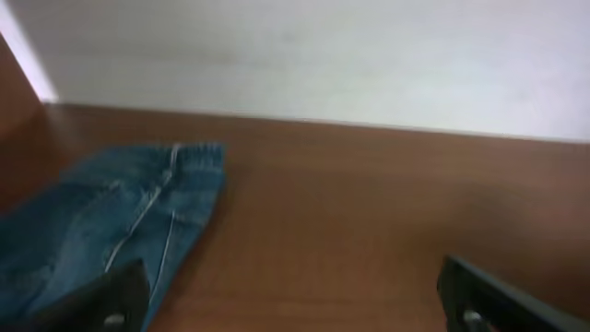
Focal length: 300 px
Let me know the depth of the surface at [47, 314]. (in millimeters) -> Around 61 millimeters.
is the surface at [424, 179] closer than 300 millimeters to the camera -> no
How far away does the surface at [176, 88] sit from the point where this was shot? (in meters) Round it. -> Maybe 0.61 meters.
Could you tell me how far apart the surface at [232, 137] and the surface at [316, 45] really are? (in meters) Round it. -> Roughly 0.23 meters.
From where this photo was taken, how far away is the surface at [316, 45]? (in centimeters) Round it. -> About 54 centimeters.
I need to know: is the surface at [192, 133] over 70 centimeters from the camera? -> no
